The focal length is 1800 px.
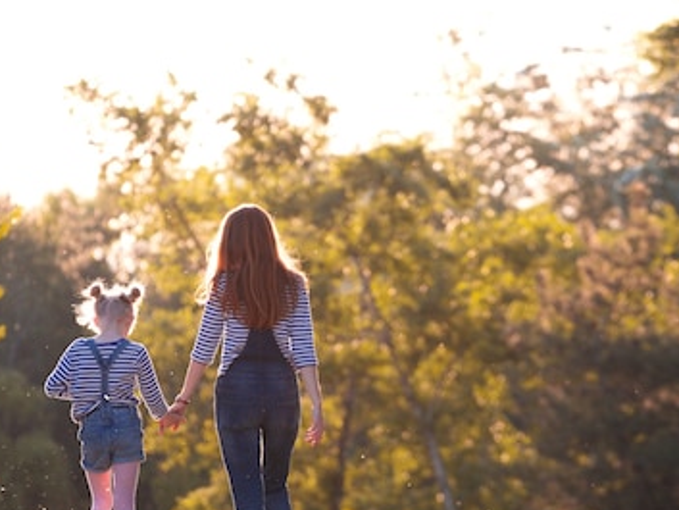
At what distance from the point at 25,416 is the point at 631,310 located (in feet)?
55.8

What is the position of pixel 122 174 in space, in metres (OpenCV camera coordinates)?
(-3.59, -1.34, 29.88)

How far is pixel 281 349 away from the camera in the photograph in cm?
1000

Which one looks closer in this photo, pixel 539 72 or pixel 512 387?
pixel 512 387

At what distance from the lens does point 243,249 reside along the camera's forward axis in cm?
1002

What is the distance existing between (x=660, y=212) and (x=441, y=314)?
77.7ft

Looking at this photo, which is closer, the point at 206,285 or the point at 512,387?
the point at 206,285

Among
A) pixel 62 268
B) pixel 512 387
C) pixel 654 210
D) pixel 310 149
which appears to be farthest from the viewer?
pixel 654 210

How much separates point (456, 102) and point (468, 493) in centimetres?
3018

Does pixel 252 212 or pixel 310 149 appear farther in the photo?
pixel 310 149

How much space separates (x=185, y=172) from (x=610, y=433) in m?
8.81

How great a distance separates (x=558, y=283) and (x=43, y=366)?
1665cm

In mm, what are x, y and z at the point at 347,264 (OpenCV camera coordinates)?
(138, 172, 32195)

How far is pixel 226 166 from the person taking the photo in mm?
30348

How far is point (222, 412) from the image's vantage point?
390 inches

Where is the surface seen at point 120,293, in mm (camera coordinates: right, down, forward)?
(-1262, 221, 10397)

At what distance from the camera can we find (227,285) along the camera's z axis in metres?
10.0

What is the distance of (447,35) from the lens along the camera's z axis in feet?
210

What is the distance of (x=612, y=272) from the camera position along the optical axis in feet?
113

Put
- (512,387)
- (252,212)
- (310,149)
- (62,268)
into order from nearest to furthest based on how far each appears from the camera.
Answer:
(252,212) < (310,149) < (512,387) < (62,268)

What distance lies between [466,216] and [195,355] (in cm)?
2918

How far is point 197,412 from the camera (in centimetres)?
3383

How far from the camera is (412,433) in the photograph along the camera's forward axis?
35560 mm
